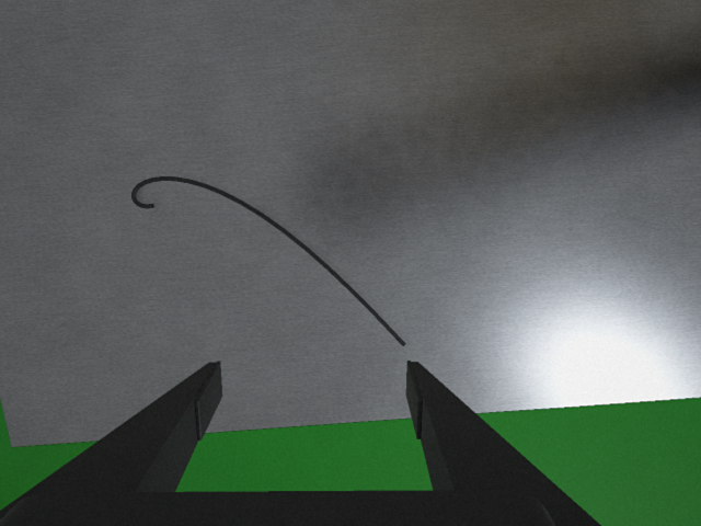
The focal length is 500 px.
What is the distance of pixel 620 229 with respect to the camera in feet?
1.48

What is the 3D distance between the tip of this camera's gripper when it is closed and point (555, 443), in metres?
1.49

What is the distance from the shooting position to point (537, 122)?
0.43 m

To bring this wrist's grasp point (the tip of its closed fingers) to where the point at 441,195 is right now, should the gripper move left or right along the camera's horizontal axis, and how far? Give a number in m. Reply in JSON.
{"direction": "right", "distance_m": 0.094}

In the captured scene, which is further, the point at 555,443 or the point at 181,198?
the point at 555,443

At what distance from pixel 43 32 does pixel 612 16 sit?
47.2 centimetres

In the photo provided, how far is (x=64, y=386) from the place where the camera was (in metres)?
0.47

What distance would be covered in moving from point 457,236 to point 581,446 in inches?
50.33

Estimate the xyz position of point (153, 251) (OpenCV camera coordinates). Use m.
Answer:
(-0.177, -0.010, 0.447)

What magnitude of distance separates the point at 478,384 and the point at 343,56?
1.062 ft

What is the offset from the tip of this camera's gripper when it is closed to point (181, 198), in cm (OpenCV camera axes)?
(-13.7, -9.7, 26.5)

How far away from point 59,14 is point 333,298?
0.33m

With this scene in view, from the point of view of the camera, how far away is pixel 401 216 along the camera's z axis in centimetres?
44.5

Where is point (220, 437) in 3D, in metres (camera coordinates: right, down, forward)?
(-0.372, 0.500, 1.420)

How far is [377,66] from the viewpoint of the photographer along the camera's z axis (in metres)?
0.42

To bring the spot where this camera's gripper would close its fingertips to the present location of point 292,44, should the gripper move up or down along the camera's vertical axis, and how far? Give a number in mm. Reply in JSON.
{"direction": "up", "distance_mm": 222}

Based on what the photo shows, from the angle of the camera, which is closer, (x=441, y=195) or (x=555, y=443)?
(x=441, y=195)

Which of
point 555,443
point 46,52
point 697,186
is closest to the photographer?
point 46,52

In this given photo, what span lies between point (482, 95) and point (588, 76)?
0.300ft

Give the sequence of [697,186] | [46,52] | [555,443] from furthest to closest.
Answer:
[555,443] → [697,186] → [46,52]

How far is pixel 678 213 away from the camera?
44.8 cm

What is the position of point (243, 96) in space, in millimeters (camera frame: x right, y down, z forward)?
(-91, -141, 421)

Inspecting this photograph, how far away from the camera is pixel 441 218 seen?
446mm

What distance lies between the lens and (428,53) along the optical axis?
0.42m

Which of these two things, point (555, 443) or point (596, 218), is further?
point (555, 443)

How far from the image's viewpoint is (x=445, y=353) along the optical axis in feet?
1.55

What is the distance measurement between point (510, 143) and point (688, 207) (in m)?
0.17
